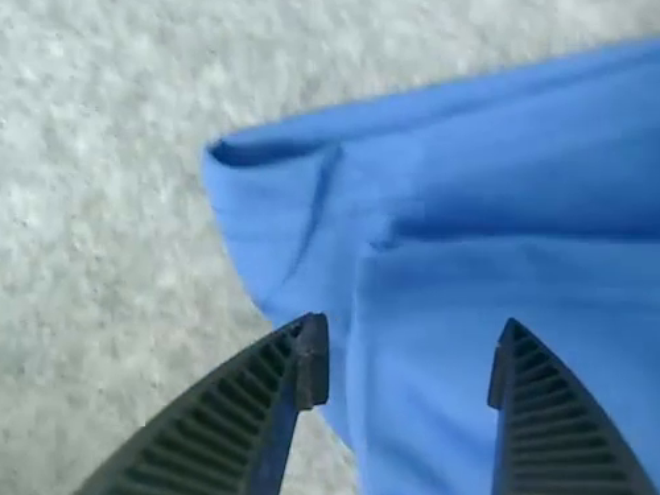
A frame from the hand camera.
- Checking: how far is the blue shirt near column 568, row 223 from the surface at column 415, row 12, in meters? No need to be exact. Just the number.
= 0.07
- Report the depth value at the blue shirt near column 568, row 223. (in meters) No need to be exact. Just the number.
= 0.15
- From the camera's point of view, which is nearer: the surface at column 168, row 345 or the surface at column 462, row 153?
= surface at column 462, row 153
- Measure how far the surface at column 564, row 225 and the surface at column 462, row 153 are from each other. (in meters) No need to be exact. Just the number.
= 0.03
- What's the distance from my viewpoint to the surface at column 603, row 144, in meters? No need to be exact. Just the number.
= 0.14
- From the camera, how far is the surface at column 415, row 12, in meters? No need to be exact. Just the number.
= 0.14
